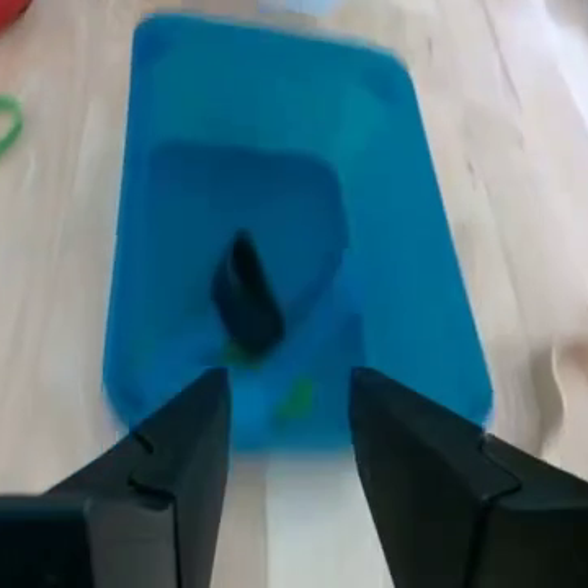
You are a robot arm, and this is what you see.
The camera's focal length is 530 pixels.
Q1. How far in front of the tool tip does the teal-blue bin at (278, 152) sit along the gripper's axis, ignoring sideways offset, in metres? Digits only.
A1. 0.207

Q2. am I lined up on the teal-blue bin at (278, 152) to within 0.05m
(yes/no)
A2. yes

